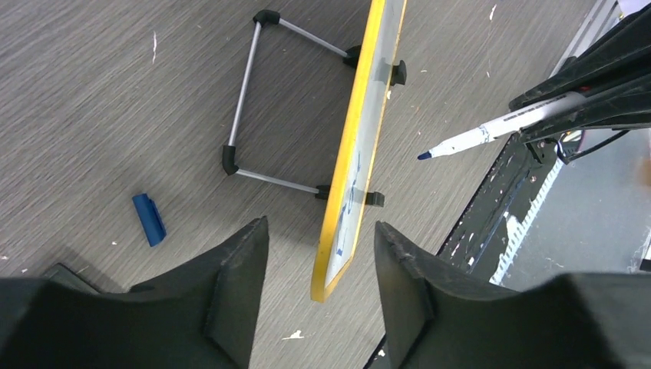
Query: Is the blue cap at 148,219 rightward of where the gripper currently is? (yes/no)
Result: No.
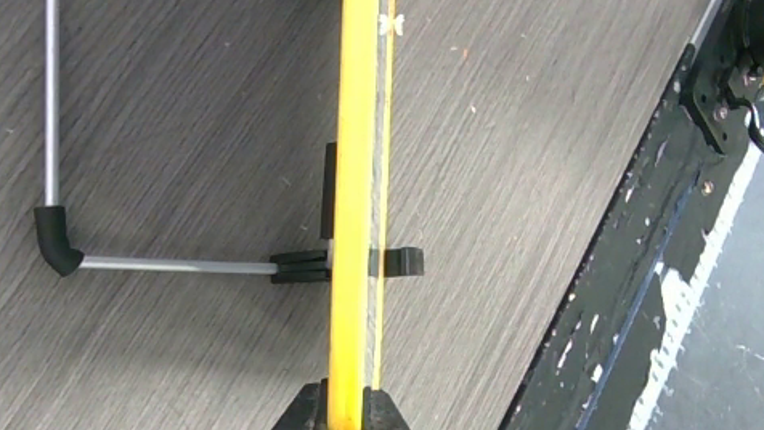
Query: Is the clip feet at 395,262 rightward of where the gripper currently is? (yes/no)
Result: Yes.
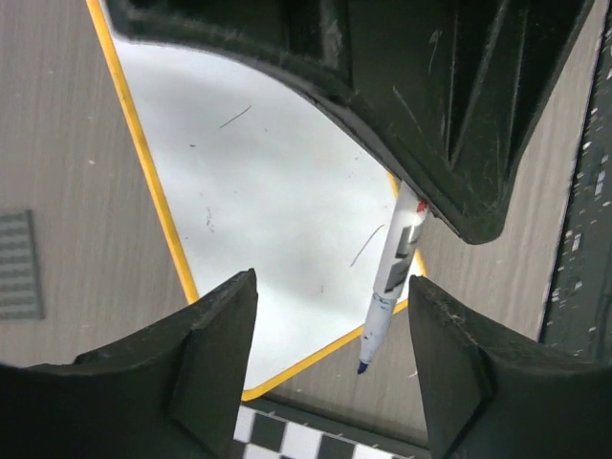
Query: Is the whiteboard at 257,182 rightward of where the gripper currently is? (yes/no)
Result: No.
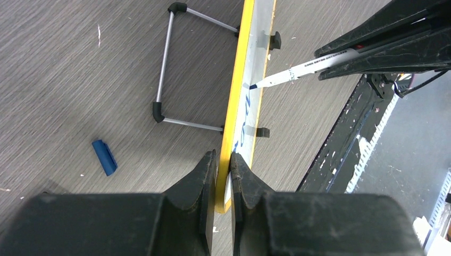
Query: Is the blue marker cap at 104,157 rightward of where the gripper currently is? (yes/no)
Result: No.
